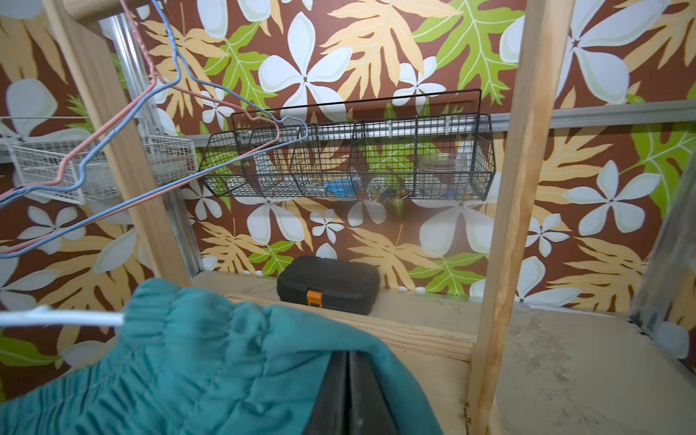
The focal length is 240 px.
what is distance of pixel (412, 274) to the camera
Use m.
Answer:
~0.652 m
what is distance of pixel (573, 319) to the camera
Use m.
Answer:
~0.520 m
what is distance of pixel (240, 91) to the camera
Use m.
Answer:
~0.597 m
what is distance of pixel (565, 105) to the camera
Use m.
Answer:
~0.450 m
